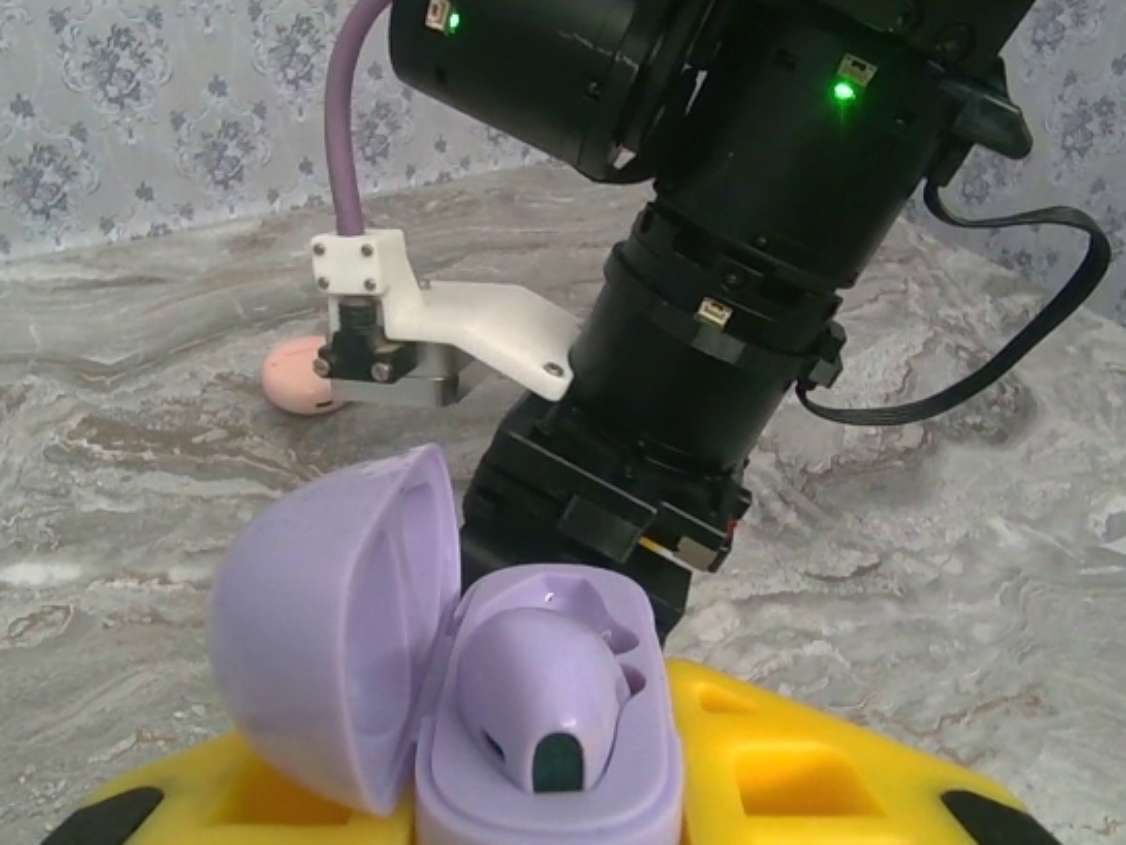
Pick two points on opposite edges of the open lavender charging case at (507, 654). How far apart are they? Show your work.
True size ≈ 2.7 cm
Endpoints: (370, 811), (584, 567)
Size in the image = √((584 - 370)² + (811 - 567)²) = 325 px
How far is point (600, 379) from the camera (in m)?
0.21
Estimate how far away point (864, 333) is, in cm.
53.0
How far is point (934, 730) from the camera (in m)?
0.31
